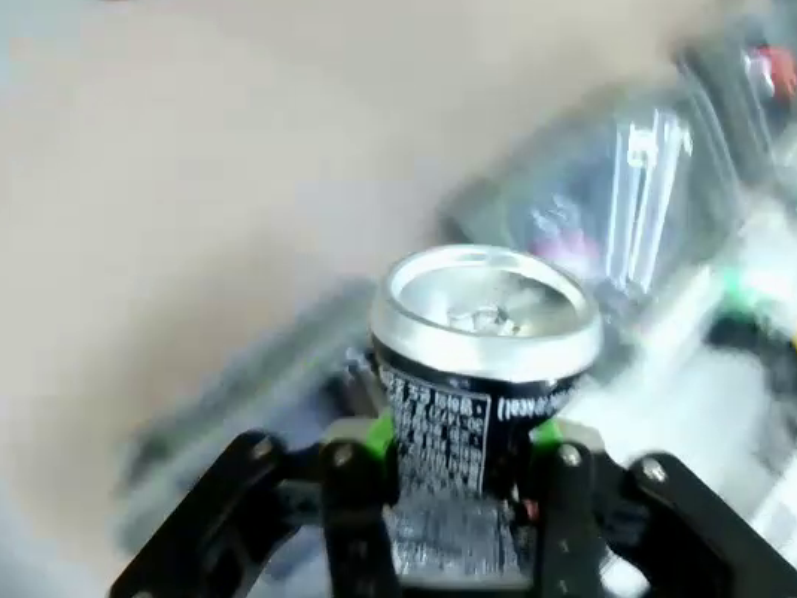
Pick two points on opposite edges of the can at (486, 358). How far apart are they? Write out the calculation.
Physical size ≈ 5.8 cm
Endpoints: (486, 246), (486, 495)
Apparent size = 495 − 246 = 249 px
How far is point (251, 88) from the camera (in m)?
0.419
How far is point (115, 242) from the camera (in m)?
0.380
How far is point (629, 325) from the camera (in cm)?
55.6
